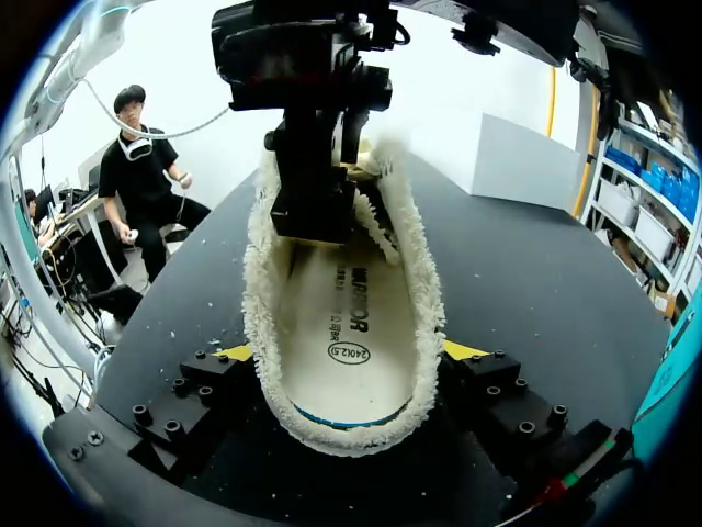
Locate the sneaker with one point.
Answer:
[346, 318]

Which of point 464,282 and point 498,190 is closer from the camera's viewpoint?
point 464,282

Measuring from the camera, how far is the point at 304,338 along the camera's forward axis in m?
0.10

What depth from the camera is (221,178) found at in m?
1.42

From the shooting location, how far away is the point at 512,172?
306 millimetres

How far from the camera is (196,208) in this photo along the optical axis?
112.8 centimetres

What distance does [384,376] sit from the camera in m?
0.08

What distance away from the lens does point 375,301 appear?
119mm

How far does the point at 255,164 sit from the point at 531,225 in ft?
5.18

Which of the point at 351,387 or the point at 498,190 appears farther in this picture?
the point at 498,190

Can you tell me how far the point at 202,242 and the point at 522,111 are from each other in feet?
6.68

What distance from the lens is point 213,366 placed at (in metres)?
0.07

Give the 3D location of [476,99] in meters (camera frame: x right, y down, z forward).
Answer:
(0.852, -1.087, 1.113)

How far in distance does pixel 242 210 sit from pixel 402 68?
1.42m

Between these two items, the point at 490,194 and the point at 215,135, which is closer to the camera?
the point at 490,194

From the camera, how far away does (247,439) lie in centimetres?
7.6

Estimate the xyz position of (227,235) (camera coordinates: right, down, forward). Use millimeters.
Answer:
(-132, -26, 222)

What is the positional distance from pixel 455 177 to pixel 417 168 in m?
0.10
